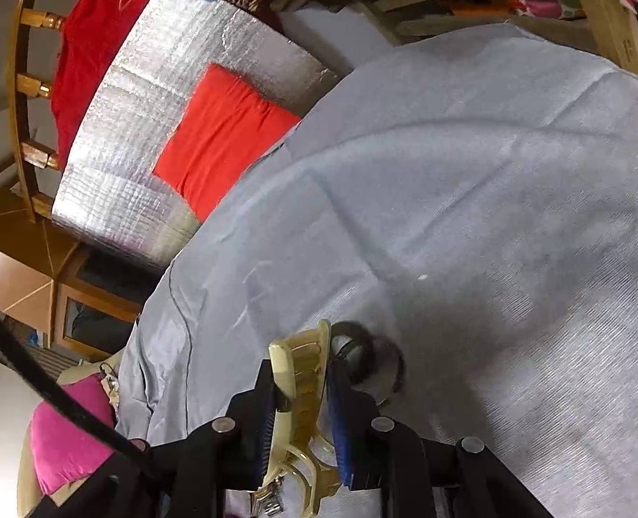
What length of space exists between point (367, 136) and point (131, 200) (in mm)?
917

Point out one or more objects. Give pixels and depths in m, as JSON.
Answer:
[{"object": "small metal clip", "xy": [267, 506], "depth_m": 0.194}]

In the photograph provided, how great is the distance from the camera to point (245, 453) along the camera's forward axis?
0.065 metres

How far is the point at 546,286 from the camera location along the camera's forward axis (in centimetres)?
13.3

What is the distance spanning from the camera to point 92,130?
0.696 metres

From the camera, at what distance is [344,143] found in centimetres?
36.7

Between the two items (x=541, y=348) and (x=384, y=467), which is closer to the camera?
(x=384, y=467)

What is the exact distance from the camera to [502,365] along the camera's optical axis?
13.5 cm

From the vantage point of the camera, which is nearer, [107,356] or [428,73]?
[428,73]

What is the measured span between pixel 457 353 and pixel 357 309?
3.86 inches

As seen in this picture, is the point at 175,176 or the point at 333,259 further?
the point at 175,176

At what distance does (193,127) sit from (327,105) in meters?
0.445

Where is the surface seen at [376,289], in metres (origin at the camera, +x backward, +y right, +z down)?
(-0.239, 0.047, 0.025)

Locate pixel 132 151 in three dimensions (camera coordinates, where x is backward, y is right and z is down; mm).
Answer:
(-799, -602, -375)

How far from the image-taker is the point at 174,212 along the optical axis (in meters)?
0.983

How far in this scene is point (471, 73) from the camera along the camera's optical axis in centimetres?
25.7

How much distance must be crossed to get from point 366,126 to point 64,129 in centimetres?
99.5

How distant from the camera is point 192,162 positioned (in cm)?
78.3
